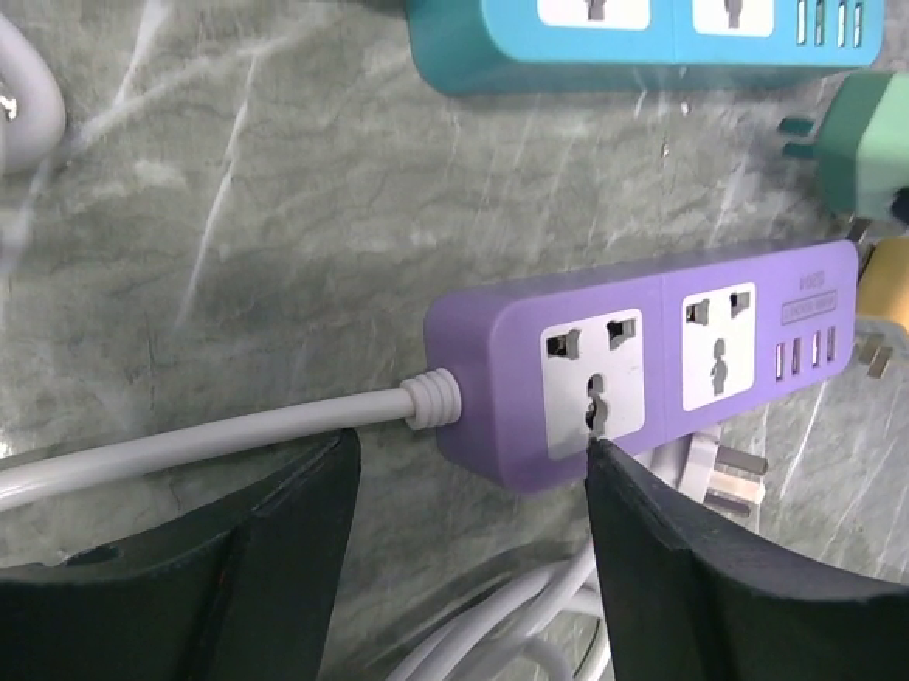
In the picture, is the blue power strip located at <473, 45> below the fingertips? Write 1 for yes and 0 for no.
0.

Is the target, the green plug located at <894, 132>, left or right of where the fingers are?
Right.

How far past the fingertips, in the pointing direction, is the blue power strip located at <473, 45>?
2.1 inches.

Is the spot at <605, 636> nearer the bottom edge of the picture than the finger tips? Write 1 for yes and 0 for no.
1.

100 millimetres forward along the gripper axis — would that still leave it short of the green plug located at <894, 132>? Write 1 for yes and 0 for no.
0

